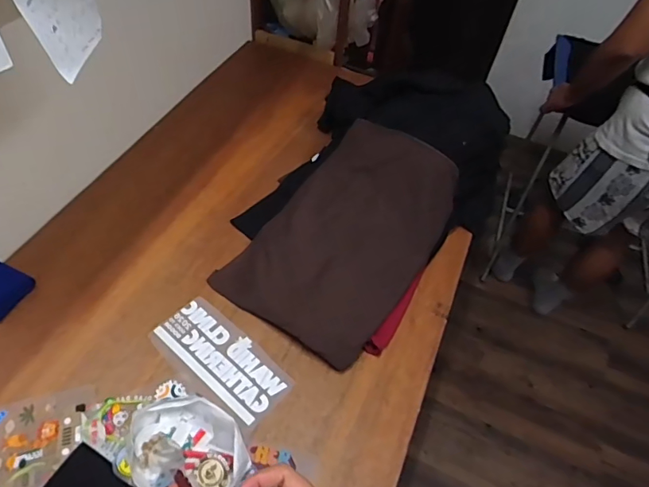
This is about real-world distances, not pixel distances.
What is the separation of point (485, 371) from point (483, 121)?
1.099m

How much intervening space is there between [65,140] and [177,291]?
467 millimetres

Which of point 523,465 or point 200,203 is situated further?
point 523,465

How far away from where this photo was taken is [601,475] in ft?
5.463

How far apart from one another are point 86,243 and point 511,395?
1556 mm

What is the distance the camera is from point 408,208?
0.991 metres

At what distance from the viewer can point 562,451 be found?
66.40 inches

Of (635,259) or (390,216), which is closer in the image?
(390,216)

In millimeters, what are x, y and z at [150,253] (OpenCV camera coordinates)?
(-390, 22, 1036)

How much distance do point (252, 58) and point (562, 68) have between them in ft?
3.300

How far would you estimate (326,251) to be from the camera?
100.5cm

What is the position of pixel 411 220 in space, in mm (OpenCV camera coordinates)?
(179, -47, 988)

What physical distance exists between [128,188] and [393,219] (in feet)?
2.194

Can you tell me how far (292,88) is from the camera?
1.451m

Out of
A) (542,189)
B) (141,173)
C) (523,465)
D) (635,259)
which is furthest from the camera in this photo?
(635,259)

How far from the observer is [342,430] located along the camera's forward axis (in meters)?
0.826

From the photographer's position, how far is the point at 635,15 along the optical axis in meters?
1.163

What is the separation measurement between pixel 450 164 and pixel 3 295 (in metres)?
0.966

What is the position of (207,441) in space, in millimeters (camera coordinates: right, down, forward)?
(-198, 336, 783)

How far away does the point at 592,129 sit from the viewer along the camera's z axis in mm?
1467

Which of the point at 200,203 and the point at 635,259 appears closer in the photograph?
the point at 200,203

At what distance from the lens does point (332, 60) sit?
159.1cm

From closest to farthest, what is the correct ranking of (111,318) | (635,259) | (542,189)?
(111,318) < (542,189) < (635,259)
